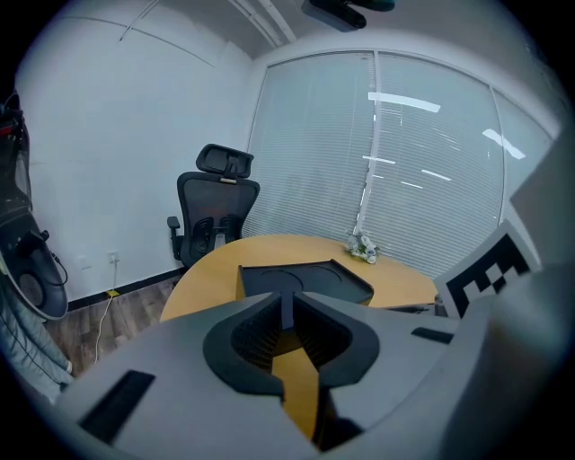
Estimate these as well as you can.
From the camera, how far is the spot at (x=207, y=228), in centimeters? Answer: 78.5 centimeters or so.
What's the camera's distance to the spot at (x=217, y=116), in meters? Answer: Around 0.919 meters.
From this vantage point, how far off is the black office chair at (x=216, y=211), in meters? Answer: Somewhere near 0.768 meters.
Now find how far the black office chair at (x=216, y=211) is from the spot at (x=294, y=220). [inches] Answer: Just about 21.8 inches.
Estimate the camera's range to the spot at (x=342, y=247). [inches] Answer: It's roughly 26.8 inches from the lens.
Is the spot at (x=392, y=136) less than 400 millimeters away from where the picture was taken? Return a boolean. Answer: false
